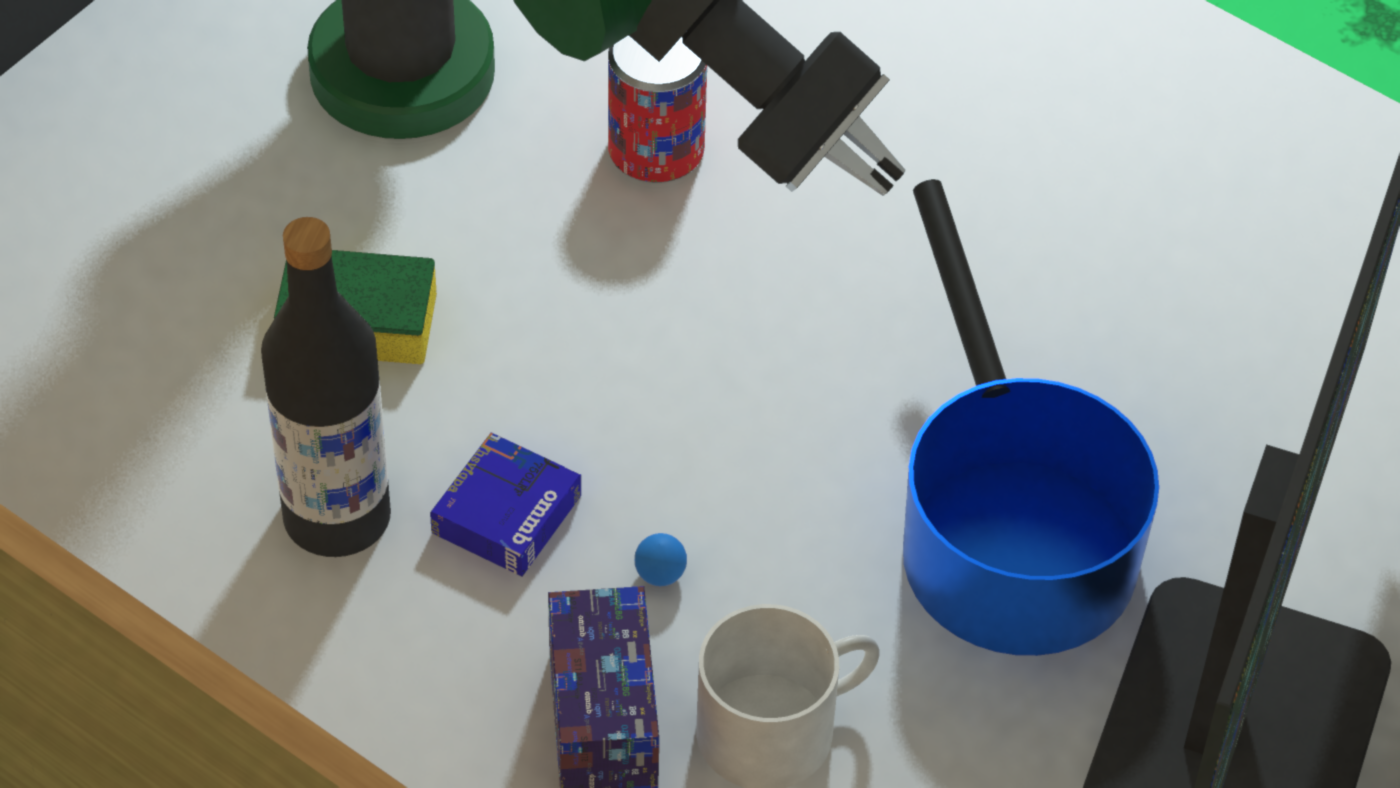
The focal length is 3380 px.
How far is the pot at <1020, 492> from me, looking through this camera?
2.40 m
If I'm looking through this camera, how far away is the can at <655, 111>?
2.50 m
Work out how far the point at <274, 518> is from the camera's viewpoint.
2.37 m
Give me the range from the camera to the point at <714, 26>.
2.12 m
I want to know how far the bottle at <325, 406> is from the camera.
2.22 m
